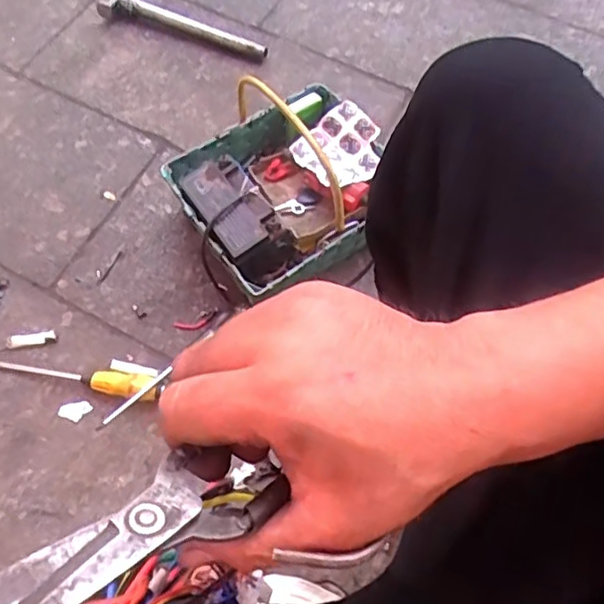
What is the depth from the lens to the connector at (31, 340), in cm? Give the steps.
Edge pixels: (6, 343), (57, 336)
Physical span parallel to the image plane ≈ 6.9 cm
Span in pixels = sqrt((57 - 6)^2 + (343 - 336)^2) = 51 px
Focal length ≈ 620 px
Depth = focal length * physical span / span in pixels = 620 * 6.9 / 51 = 83.9 cm
